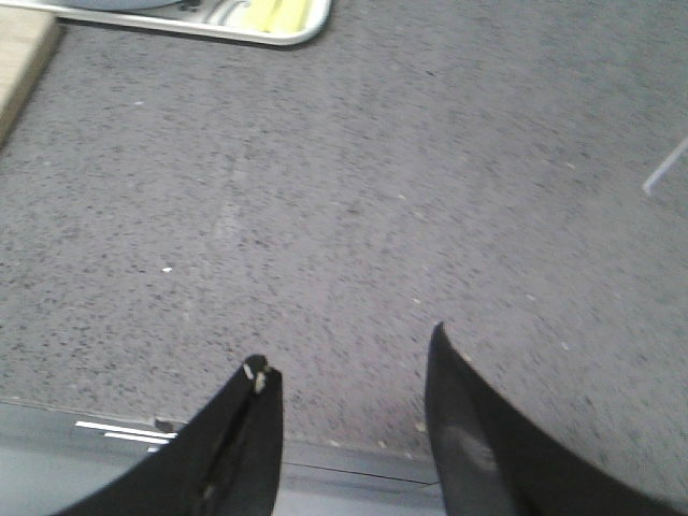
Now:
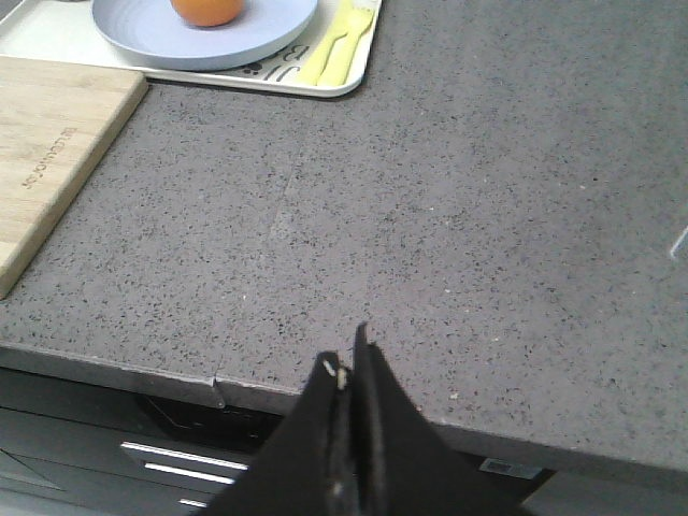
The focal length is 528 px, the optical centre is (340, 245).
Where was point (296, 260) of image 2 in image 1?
[245, 267]
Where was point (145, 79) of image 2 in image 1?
[57, 20]
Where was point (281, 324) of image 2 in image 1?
[229, 348]
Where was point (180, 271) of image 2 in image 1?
[109, 285]
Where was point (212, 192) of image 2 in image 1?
[144, 178]
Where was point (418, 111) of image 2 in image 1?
[389, 64]
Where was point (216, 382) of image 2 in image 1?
[158, 422]
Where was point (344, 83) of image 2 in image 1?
[302, 26]
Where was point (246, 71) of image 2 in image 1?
[182, 8]
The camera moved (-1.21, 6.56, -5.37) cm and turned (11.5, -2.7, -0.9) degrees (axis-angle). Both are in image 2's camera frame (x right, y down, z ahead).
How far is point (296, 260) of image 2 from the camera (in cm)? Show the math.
Same point in image 1: (245, 267)
Lens distortion: small
With the camera's turn undone = (245, 267) rotated by (-11.5, 2.7, 0.9) degrees = (267, 374)
Parallax in y = 374 - 260 = 114 px
Pixels from centre = 374 - 245 = 129 px
Depth = (focal length * move down - pixels from centre * move ahead) / parallax = (528 * 6.56 - 129 * (-5.37)) / 114 = (3463.68 - (-692.73)) / 114 = 4156.41 / 114 = 36.5 cm
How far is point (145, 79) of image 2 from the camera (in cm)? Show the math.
Same point in image 1: (57, 20)
Lens distortion: small
With the camera's turn undone = (57, 20) rotated by (-11.5, 2.7, 0.9) degrees = (107, 137)
Parallax in y = 137 - 79 = 58 px
Pixels from centre = 137 - 245 = -108 px
Depth = (focal length * move down - pixels from centre * move ahead) / parallax = (528 * 6.56 - (-108) * (-5.37)) / 58 = (3463.68 - 579.96) / 58 = 2883.72 / 58 = 49.7 cm
